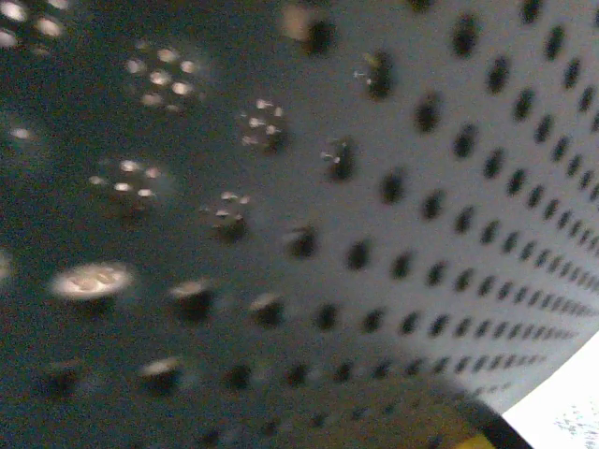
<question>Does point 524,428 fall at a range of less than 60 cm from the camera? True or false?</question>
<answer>True</answer>
